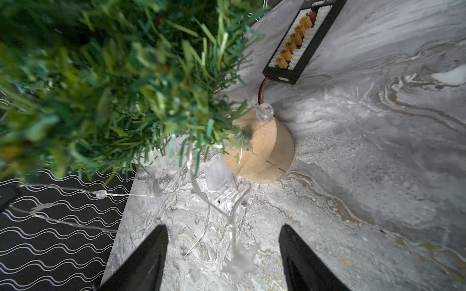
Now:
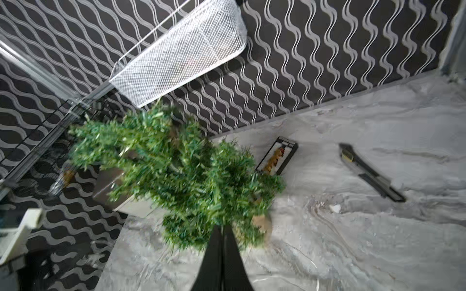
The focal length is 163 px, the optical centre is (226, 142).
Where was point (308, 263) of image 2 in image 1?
[373, 199]
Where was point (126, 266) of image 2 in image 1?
[134, 215]
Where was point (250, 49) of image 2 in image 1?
out of view
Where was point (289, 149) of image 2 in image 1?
[326, 9]
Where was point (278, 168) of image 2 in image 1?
[304, 50]
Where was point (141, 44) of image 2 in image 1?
out of view
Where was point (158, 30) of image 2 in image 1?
out of view
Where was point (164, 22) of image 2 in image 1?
out of view
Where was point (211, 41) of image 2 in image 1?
out of view
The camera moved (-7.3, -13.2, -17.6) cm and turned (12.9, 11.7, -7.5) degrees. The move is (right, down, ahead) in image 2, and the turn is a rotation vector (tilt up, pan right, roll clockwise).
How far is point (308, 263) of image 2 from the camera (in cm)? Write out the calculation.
Match in image 1: (373, 199)
Lens distortion: small, but non-square pixels can throw off triangulation
Depth ≈ 34.1 cm
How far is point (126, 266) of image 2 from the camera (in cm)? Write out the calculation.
Match in image 1: (134, 215)
Lens distortion: small, but non-square pixels can throw off triangulation
Depth ≈ 58.0 cm
